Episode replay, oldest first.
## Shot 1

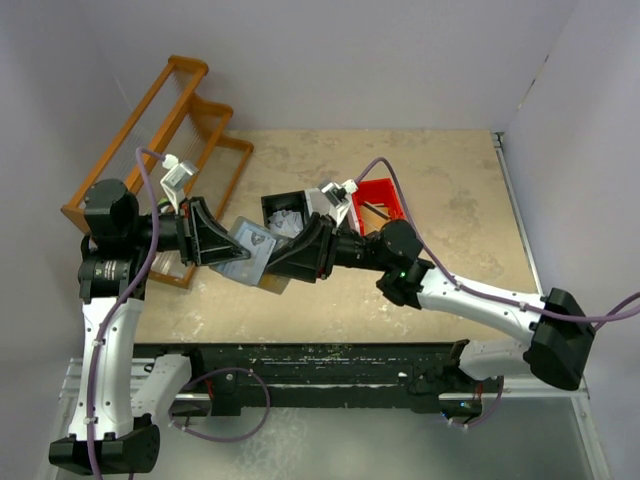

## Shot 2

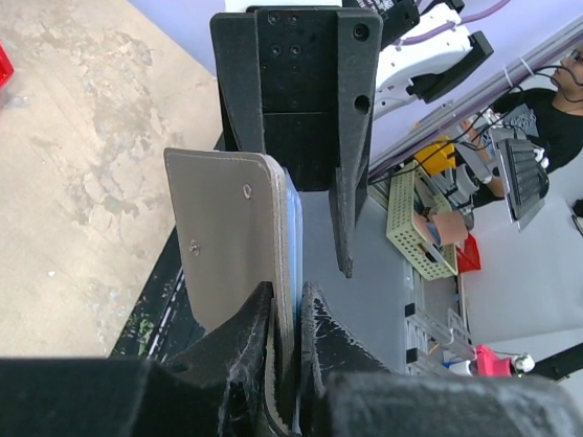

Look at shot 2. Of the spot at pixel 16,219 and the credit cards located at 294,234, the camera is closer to the credit cards located at 294,234.
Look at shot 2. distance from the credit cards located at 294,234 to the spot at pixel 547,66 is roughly 81.1 centimeters
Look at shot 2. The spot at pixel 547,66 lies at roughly 72.6 centimeters from the camera.
